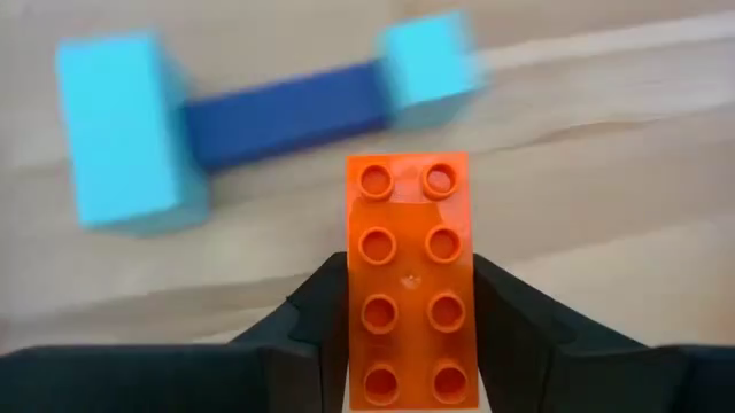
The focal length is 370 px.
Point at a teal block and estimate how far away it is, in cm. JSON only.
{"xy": [139, 177], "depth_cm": 12.8}
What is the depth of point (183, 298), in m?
0.150
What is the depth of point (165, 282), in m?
0.150
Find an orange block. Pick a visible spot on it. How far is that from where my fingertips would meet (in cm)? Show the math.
Where the fingertips would meet: at (405, 274), depth ≈ 11.0 cm
Orange block: at (407, 194), depth ≈ 9.2 cm
Forward = object depth - fingertip depth = 9.2 - 11.0 = -1.8 cm
Right of the fingertips ≈ -0.1 cm
Down from the fingertips ≈ -2.3 cm
Distance = √(forward² + right² + down²) = √((-1.8)² + (-0.1)² + (-2.3)²) = 2.9 cm
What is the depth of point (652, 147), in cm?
20.8
